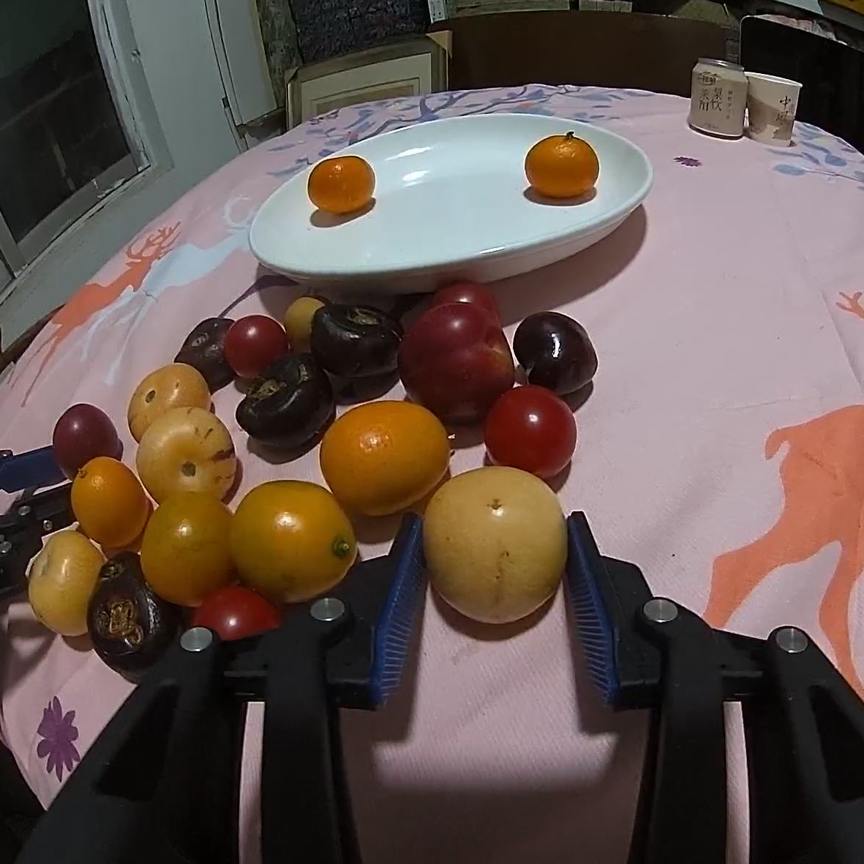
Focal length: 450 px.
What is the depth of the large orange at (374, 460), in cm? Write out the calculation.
True size ≈ 4.0 cm
Edge pixels: (322, 476), (449, 438)
Apparent size = √((449 - 322)² + (476 - 438)²) = 133 px
Depth = focal length × true size / apparent size = 450 × 4.0 / 133 = 13.5 cm
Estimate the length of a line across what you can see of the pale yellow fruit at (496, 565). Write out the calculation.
True size ≈ 4.0 cm
Edge pixels: (489, 466), (501, 625)
Apparent size = √((501 - 489)² + (625 - 466)²) = 159 px
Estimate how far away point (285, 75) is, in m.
1.172
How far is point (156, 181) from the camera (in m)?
0.960
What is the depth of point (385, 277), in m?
0.176
